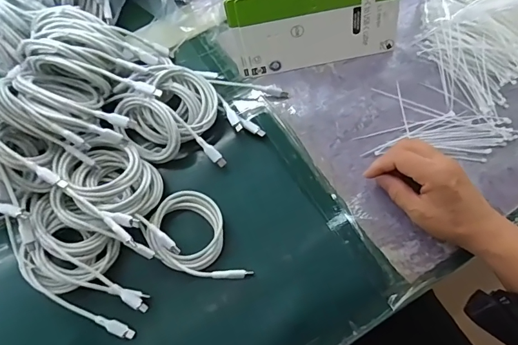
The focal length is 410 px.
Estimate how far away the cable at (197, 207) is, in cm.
42.4
